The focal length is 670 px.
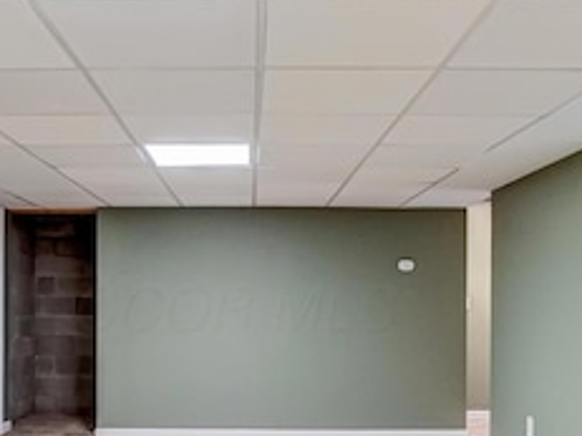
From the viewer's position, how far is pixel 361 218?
6553 millimetres

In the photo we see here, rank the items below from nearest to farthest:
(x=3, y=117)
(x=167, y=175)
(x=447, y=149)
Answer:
(x=3, y=117) < (x=447, y=149) < (x=167, y=175)

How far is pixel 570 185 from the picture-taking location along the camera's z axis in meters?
4.29

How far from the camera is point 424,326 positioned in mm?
6432

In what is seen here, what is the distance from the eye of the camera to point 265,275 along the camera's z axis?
6.37 metres

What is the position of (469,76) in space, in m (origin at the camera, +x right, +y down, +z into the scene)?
(0.67, -0.52, 2.75)

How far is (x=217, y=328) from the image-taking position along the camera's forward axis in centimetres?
629

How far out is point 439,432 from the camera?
632 cm

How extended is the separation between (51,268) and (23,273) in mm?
382

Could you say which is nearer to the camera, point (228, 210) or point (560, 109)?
point (560, 109)

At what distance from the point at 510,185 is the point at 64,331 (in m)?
5.08

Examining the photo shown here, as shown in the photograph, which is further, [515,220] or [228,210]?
[228,210]

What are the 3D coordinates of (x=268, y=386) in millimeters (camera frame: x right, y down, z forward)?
(-233, 1636, 6239)

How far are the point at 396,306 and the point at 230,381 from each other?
175cm

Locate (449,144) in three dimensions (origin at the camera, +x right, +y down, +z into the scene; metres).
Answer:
(0.86, -0.37, 3.88)

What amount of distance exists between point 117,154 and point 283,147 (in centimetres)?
101

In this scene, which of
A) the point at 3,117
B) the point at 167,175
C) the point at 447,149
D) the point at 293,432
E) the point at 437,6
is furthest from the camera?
the point at 293,432

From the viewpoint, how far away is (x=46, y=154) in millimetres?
4005

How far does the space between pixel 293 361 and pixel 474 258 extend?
106 inches

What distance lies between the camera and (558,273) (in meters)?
4.39

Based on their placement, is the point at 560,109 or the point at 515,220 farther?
the point at 515,220

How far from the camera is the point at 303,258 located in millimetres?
6433

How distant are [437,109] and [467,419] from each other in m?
4.80
